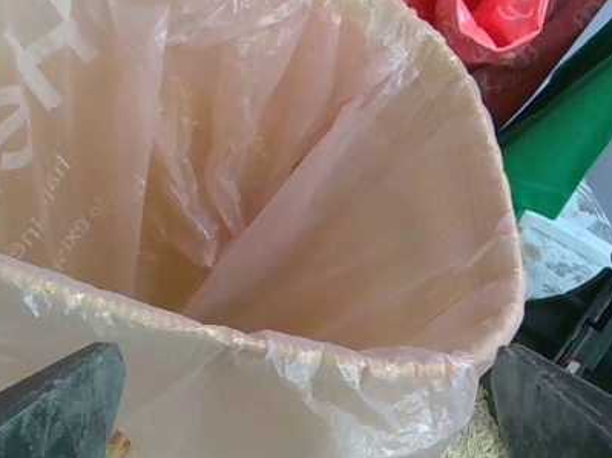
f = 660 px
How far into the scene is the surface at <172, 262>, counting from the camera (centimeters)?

I'd say 41.9 cm.

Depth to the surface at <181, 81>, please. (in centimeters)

36.1 cm or so.

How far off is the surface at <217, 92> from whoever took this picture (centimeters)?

I'd estimate 37.2 cm.

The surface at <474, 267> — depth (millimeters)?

I'd estimate 274 mm.

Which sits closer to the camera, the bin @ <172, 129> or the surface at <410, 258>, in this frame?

The nearer one is the surface at <410, 258>.

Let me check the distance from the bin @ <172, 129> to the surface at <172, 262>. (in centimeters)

That's roughly 8.7 cm.

